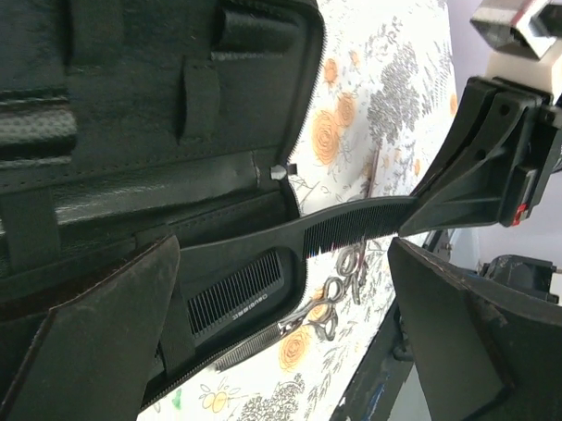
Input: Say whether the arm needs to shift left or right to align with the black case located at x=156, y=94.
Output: Left
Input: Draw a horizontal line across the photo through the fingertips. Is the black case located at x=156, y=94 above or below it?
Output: Above
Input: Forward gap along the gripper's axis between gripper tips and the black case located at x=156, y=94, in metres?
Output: Approx. 0.060 m
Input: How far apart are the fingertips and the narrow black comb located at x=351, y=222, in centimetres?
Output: Approx. 11.2 cm
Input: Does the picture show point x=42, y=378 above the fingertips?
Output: No
